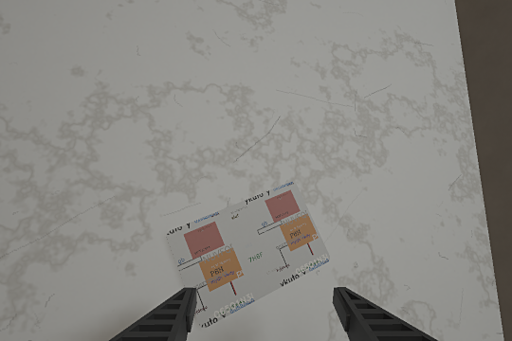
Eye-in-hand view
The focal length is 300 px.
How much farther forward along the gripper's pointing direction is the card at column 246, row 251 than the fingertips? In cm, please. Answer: 4 cm.
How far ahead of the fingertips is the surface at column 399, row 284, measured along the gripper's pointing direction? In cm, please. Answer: 5 cm.
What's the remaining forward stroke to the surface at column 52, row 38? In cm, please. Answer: 8 cm.
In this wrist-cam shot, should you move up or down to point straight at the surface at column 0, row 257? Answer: Up.
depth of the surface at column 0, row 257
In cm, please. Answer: 14 cm.
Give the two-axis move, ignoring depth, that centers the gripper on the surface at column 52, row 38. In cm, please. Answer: Left: 12 cm, then up: 12 cm.
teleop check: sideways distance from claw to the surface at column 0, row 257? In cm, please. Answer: Left: 13 cm.
